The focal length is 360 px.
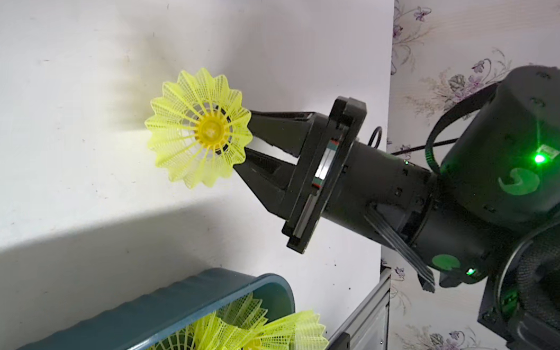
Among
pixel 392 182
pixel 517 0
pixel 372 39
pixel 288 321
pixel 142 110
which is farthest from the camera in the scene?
pixel 517 0

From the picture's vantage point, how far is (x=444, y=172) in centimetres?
24.6

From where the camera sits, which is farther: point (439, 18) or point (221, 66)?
point (439, 18)

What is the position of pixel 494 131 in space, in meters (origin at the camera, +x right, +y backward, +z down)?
(0.106, -0.209, -0.020)

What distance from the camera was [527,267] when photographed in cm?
23.2

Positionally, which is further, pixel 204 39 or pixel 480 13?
pixel 480 13

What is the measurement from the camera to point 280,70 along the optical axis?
36.4 centimetres

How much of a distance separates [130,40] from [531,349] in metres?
0.291

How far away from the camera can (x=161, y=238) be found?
251mm

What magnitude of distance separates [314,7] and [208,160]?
0.254 m

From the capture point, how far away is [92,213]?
0.660 feet

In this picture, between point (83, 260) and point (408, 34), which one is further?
point (408, 34)

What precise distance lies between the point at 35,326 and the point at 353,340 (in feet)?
1.821

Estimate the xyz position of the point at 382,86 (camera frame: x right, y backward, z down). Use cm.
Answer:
(15.4, -61.9, -13.0)

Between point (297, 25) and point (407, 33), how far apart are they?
14.84 inches

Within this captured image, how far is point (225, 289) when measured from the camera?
23.6 cm

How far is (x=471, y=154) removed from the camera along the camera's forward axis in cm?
22.2

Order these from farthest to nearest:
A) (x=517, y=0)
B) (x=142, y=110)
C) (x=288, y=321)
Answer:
(x=517, y=0), (x=288, y=321), (x=142, y=110)

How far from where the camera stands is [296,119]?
27.4 centimetres

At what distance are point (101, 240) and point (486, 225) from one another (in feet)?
0.771

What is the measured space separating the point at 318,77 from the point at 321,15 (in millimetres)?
62

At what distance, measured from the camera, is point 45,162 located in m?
0.175

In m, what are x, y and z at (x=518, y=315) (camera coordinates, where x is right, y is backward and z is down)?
(0.132, -0.231, 0.076)
